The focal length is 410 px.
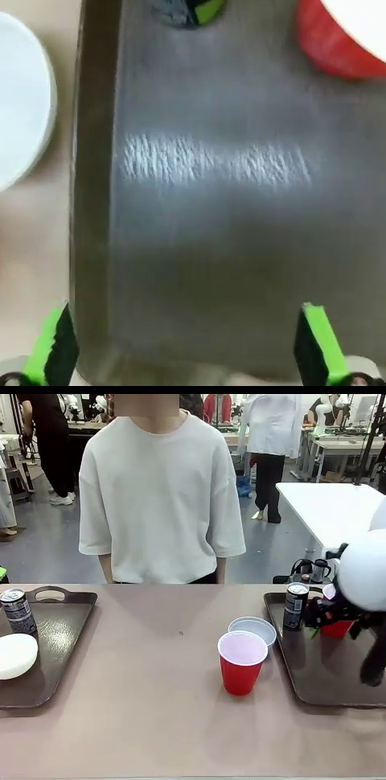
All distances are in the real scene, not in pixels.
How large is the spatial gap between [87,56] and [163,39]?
0.05 m

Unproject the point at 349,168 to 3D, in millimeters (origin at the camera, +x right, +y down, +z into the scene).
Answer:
(100, -16, 246)

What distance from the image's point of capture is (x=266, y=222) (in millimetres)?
253

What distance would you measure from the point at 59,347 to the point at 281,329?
0.599 feet

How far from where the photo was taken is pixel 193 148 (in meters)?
0.25

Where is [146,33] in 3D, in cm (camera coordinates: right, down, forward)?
(-2.9, -10.2, 24.5)

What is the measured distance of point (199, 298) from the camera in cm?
26.2

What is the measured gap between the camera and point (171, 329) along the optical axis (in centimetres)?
26.6

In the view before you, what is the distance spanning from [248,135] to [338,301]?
126mm

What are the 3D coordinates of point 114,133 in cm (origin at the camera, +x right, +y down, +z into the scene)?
(-5.0, -3.8, 25.4)

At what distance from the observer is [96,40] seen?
233 millimetres

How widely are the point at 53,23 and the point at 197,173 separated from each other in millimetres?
143

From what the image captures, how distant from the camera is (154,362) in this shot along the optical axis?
0.27 m

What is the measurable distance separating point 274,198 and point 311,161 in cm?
3.3

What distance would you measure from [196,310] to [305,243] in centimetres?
8.5

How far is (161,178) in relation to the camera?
10.03 inches

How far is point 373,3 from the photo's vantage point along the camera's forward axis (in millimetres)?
130

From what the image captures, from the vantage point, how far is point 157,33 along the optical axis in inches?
9.65
